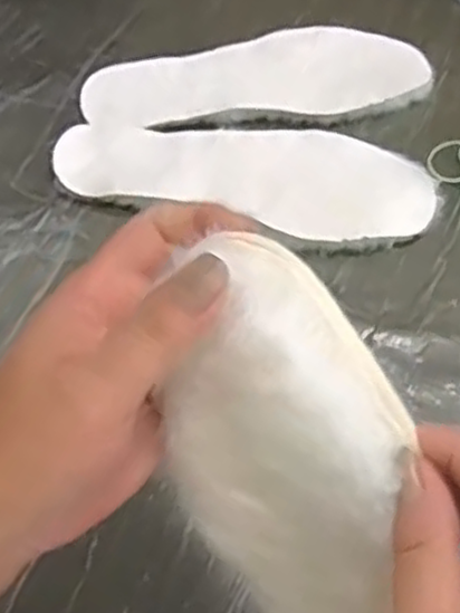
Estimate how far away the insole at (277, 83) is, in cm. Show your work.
Edges: (83, 83), (433, 70)
Physical size ≈ 27.7 cm
Size in pixels = √((433 - 83)² + (83 - 70)²) = 350 px
Focal length ≈ 800 px
Distance from the camera = focal length · physical size / size in pixels = 800 · 27.7 / 350 = 63.3 cm
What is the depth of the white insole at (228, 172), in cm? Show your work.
Edges: (54, 145), (438, 209)
Physical size ≈ 28.4 cm
Size in pixels = √((438 - 54)² + (209 - 145)²) = 389 px
Distance from the camera = focal length · physical size / size in pixels = 800 · 28.4 / 389 = 58.4 cm
